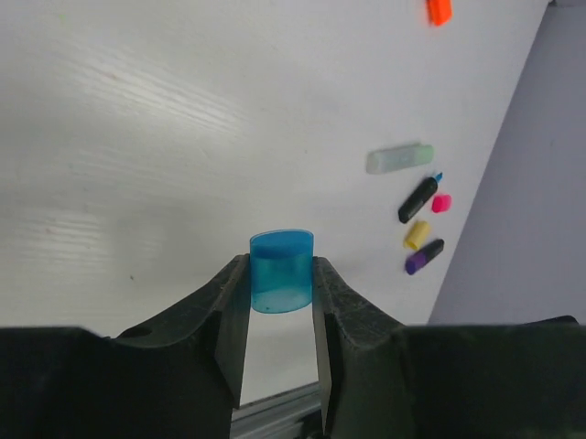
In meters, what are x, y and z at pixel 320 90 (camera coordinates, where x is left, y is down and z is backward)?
(-0.021, -0.112, -0.298)

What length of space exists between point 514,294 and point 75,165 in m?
0.719

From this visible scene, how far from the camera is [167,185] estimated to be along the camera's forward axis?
228 mm

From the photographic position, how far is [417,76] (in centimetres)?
39.5

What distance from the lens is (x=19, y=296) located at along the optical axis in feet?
0.618

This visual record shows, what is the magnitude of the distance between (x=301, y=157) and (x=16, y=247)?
0.676 ft

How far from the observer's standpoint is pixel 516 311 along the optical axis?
649mm

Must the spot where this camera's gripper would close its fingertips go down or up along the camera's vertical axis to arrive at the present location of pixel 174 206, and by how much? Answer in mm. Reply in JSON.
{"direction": "up", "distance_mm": 28}

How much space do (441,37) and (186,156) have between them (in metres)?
0.341

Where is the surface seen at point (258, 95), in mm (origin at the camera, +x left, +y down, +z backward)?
(27, -93, -256)

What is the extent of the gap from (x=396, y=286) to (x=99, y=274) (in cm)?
42.0

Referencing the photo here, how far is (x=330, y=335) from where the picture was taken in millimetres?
74

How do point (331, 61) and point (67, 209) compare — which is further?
point (331, 61)

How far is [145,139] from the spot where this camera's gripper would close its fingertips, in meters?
0.122

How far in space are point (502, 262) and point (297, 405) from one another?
0.482m

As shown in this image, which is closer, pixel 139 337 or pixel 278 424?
pixel 139 337

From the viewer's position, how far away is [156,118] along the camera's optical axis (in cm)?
21.0

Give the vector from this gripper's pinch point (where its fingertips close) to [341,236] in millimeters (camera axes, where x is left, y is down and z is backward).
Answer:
(-55, -4, -238)

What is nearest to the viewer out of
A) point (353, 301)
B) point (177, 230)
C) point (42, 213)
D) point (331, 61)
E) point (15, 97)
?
point (353, 301)

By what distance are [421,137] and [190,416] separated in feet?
1.446

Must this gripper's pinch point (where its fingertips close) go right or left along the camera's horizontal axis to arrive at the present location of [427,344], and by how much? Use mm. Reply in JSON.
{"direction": "right", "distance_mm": 18}

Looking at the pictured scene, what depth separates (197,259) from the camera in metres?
0.263

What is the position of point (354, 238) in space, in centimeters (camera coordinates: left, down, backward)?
(-6.7, 1.5, -40.8)

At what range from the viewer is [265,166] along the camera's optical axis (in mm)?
282

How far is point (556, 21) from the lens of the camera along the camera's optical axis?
67.4cm

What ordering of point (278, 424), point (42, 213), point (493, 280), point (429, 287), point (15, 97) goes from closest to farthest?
point (15, 97) → point (42, 213) → point (278, 424) → point (429, 287) → point (493, 280)

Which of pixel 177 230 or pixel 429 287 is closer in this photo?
pixel 177 230
